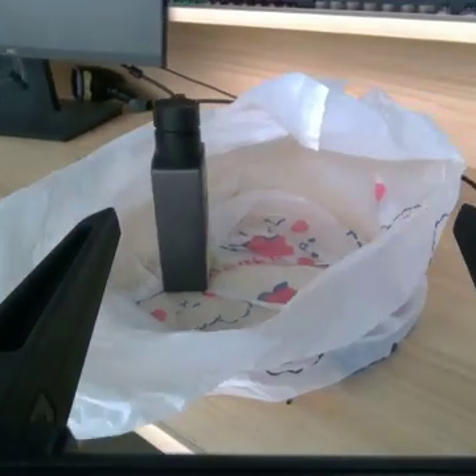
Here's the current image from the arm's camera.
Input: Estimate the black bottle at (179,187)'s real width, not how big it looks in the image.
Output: 3.5 centimetres
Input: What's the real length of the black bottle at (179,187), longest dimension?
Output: 13.6 centimetres
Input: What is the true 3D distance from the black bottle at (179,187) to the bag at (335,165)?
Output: 14.1 centimetres
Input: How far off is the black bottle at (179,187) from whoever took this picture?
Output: 28.8 centimetres
